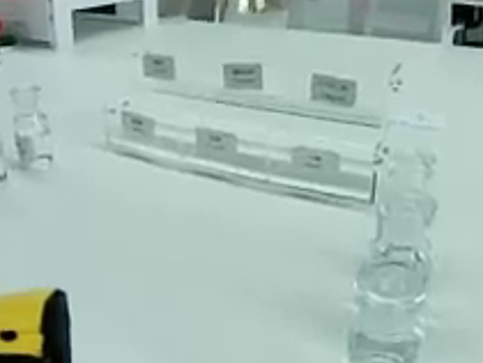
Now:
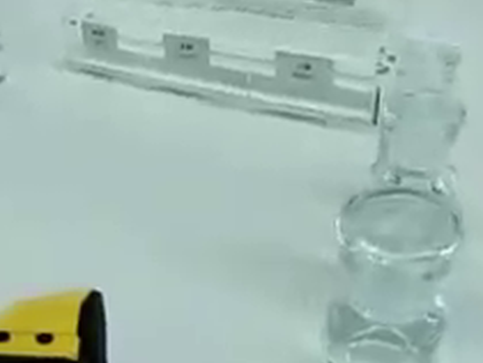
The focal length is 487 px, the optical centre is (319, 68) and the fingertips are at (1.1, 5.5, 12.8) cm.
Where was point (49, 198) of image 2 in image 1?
[117, 264]
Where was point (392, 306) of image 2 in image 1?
[387, 331]
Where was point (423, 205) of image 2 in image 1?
[404, 271]
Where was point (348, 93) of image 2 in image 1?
[351, 176]
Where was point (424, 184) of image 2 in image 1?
[408, 256]
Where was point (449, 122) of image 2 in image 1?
[426, 214]
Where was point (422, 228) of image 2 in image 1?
[405, 284]
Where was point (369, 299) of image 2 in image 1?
[373, 327]
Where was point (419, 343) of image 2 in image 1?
[404, 356]
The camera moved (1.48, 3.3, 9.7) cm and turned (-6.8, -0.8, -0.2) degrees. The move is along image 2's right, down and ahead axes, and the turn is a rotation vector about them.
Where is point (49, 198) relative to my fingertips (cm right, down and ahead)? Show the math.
In image 1: (117, 264)
Lens distortion: too large to triangulate
Depth ≈ 27.1 cm
Right of the camera ≈ -17.4 cm
Down from the camera ≈ 8.4 cm
Offset = (right, down, depth) - fingertips = (-17.4, 8.4, 27.1) - (1.1, 5.5, 12.8) = (-18.5, 2.9, 14.3) cm
Would the fingertips close on that exact spot? no
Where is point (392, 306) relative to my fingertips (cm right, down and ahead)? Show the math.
In image 1: (387, 331)
Lens distortion: too large to triangulate
Depth ≈ 13.5 cm
Right of the camera ≈ 2.2 cm
Down from the camera ≈ 7.3 cm
Offset = (right, down, depth) - fingertips = (2.2, 7.3, 13.5) - (1.1, 5.5, 12.8) = (1.1, 1.8, 0.7) cm
Would the fingertips close on that exact spot? maybe
